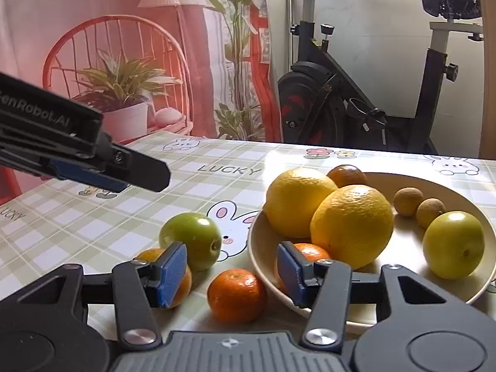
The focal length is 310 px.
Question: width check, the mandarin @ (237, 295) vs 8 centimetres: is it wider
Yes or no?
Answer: No

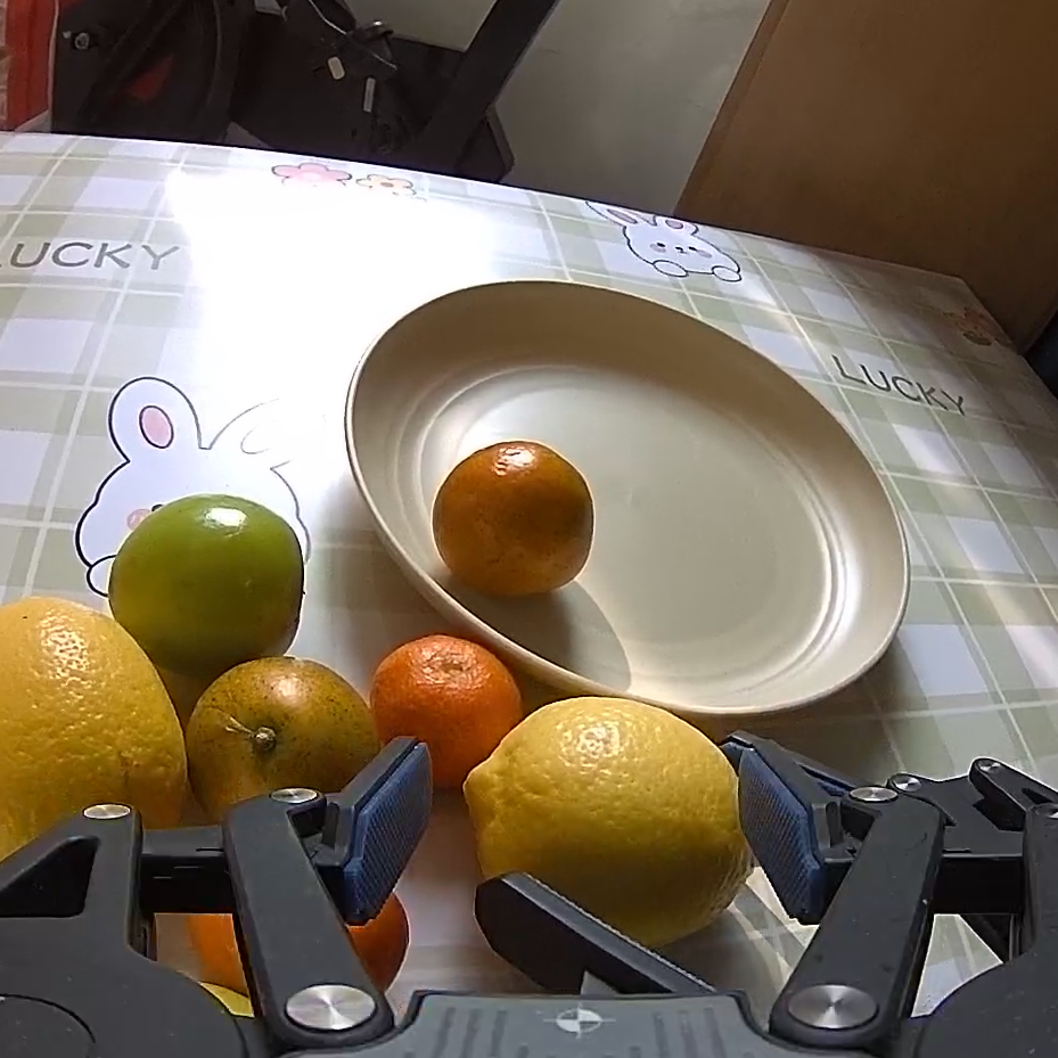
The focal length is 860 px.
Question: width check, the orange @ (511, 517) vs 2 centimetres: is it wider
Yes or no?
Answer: Yes

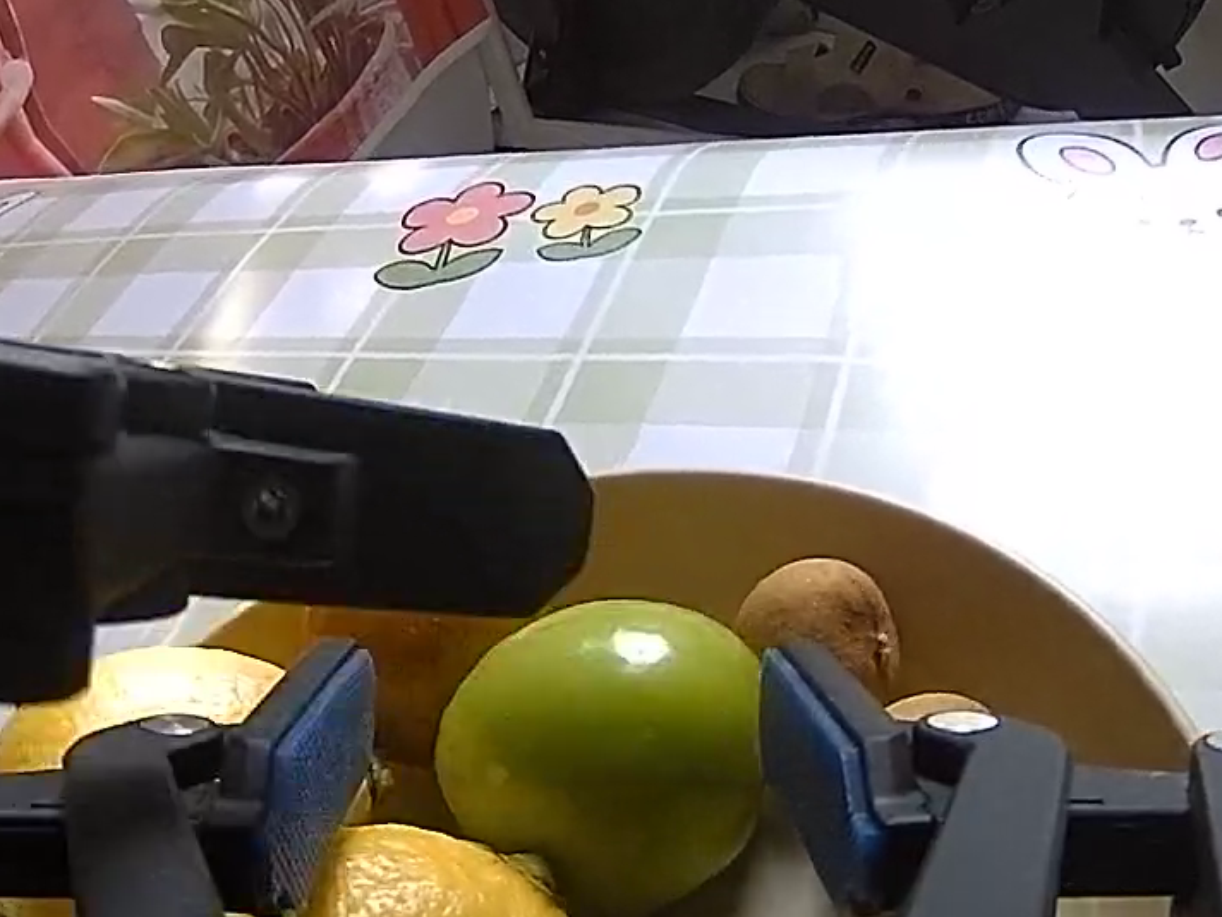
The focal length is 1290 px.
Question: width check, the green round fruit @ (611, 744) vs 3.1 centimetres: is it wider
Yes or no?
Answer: Yes

